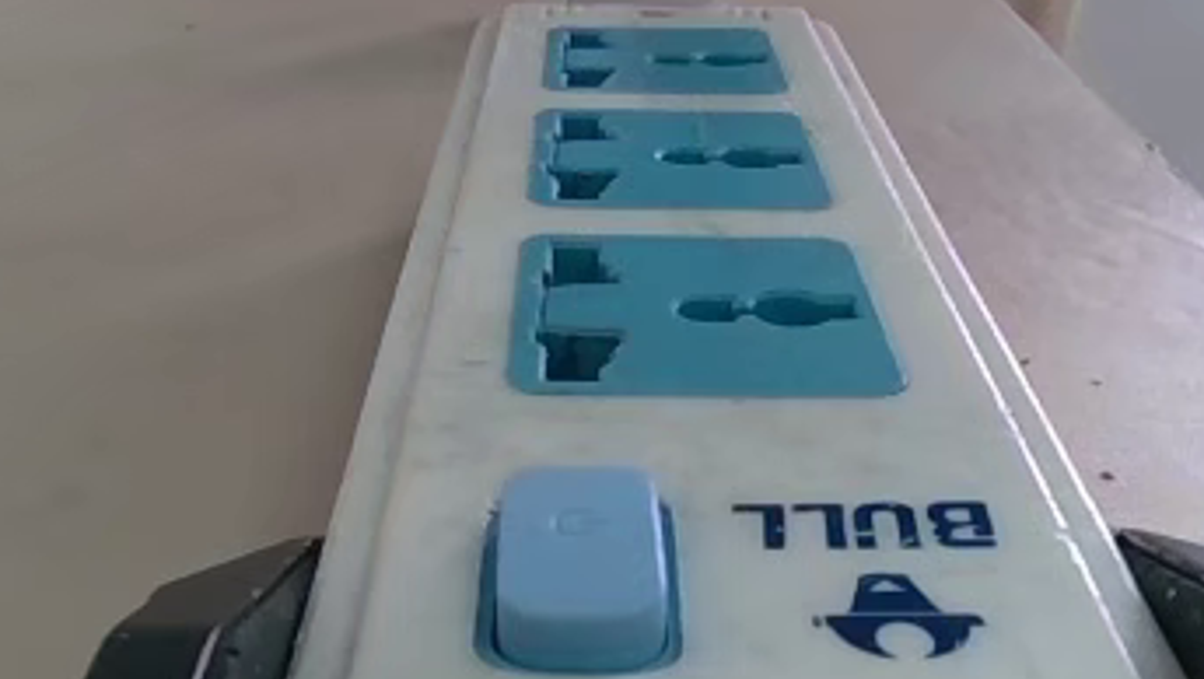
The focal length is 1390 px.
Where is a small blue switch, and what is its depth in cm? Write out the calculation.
Position in the image: (582, 600)
Edges: (491, 568), (673, 568)
Size in pixels = 673 − 491 = 182 px
Actual size ≈ 1.2 cm
Depth = focal length × actual size ÷ size in pixels = 1390 × 1.2 ÷ 182 = 9.2 cm
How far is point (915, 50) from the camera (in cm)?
34.4
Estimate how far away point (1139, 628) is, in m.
0.091
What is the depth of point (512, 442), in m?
0.110
